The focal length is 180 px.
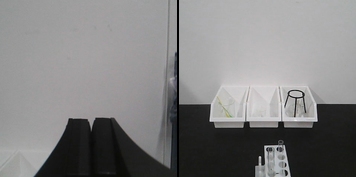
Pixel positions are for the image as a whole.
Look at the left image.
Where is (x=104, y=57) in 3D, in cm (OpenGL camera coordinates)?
(6.9, 13.0, -76.6)

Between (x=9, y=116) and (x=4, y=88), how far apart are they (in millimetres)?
124

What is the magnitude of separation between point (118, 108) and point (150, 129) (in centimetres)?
16.1

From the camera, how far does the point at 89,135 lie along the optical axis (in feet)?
0.310

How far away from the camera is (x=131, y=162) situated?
0.231 feet

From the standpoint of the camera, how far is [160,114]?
77.7 cm

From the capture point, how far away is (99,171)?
0.242 ft

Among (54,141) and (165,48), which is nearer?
(165,48)

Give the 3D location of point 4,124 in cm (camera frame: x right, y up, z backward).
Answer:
(-37.2, -15.9, -82.6)

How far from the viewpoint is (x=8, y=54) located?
2.586 feet

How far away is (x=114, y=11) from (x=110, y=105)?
0.395 meters

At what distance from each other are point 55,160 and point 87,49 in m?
0.718

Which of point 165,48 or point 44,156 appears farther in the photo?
point 44,156

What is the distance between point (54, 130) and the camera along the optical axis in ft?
2.675

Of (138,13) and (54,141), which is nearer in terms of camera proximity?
(138,13)

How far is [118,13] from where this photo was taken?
0.743 metres

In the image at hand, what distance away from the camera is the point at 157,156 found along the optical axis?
2.606 ft

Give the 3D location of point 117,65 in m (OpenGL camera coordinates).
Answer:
(0.122, 0.096, -0.766)

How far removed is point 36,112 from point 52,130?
0.102 m

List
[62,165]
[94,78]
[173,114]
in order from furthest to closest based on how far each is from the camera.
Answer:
1. [94,78]
2. [173,114]
3. [62,165]

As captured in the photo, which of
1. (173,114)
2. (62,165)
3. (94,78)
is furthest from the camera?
(94,78)

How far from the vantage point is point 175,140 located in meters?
0.754

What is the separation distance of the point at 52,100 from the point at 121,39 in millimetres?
391
